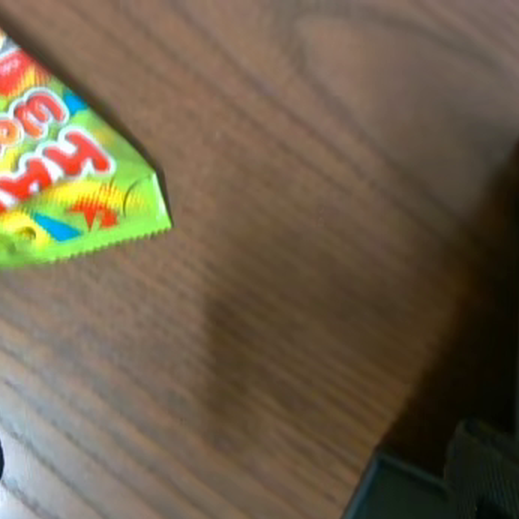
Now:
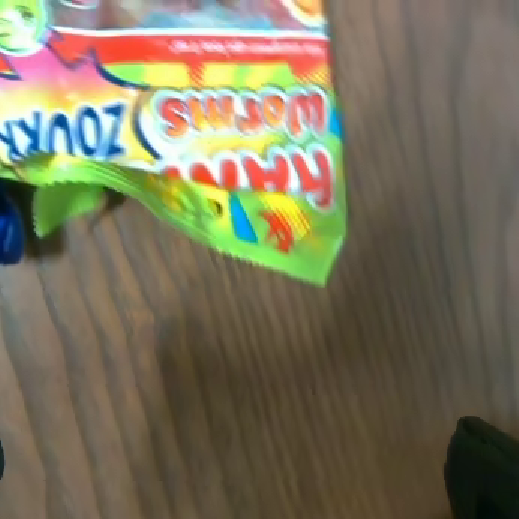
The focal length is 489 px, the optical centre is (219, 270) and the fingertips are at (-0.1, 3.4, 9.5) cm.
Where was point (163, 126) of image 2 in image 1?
out of view
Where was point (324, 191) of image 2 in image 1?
[93, 157]
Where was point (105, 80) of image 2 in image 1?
out of view
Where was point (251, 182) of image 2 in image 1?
[13, 194]
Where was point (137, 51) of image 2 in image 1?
out of view
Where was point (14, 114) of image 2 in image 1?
out of view
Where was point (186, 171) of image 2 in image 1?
out of view
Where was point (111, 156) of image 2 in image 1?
out of view
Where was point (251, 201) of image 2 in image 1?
[50, 207]
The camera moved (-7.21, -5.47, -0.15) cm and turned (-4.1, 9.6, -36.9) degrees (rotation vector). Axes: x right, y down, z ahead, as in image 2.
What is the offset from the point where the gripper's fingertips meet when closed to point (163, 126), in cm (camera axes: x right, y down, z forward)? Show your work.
In image 1: out of view, so can't triangulate
Estimated depth ≈ 13.8 cm
Right of the camera = (x - centre x) * depth / focal length = (163 - 219) * 13.8 / 489 = -1.6 cm
Down from the camera = (y - centre y) * depth / focal length = (126 - 270) * 13.8 / 489 = -4.1 cm
Offset = (right, down, depth) - fingertips = (-1.6, -4.1, 13.8) - (-0.1, 3.4, 9.5) = (-1.5, -7.5, 4.3) cm
Would closing now pinch that exact spot? no
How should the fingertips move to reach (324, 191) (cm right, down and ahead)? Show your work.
In image 1: (93, 157)
Lens distortion: small
Without the rotation = (93, 157) rotated by (4.1, -9.6, 36.9) degrees = (116, 32)
Shift in x = 116 - 324 = -208 px
Pixels from centre = 116 - 219 = -103 px
Depth = (focal length * move right - pixels from centre * move ahead) / shift = (489 * (-7.21) - (-103) * (-0.15)) / (-208) = (-3525.69 - 15.45) / (-208) = -3541.14 / (-208) = 17.0 cm
Right of the camera = (x - centre x) * depth / focal length = (324 - 219) * 17.0 / 489 = 3.7 cm
Down from the camera = (y - centre y) * depth / focal length = (191 - 270) * 17.0 / 489 = -2.7 cm
Offset = (right, down, depth) - fingertips = (3.7, -2.7, 17.0) - (-0.1, 3.4, 9.5) = (3.8, -6.1, 7.5) cm
Would closing now pinch that exact spot? no
